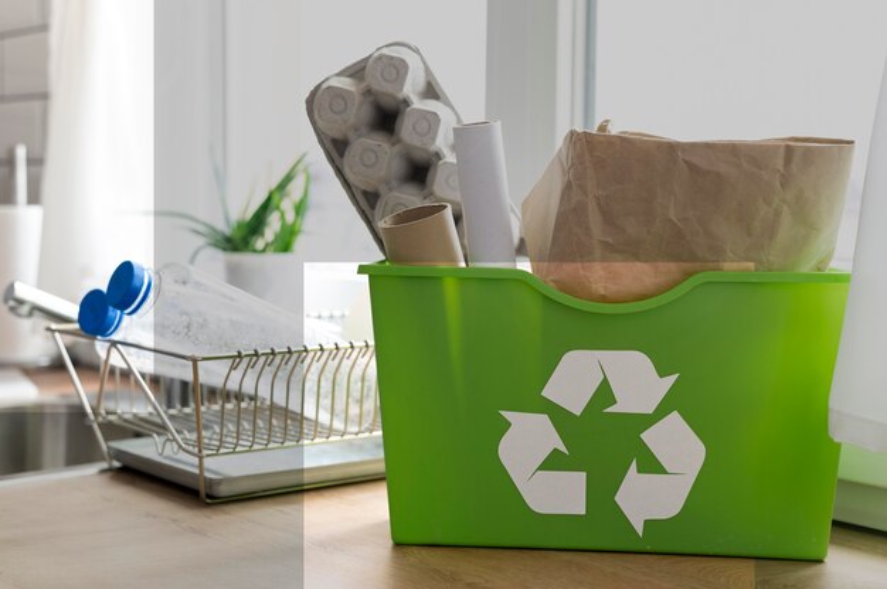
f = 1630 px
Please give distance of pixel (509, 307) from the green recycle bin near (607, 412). around 0.11 m
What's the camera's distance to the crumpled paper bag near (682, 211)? around 1.19 m
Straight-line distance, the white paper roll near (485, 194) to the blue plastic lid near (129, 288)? around 0.36 m
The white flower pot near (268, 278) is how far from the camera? around 1.71 m
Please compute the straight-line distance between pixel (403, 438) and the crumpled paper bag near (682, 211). around 0.28 m
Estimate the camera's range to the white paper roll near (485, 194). around 1.26 m
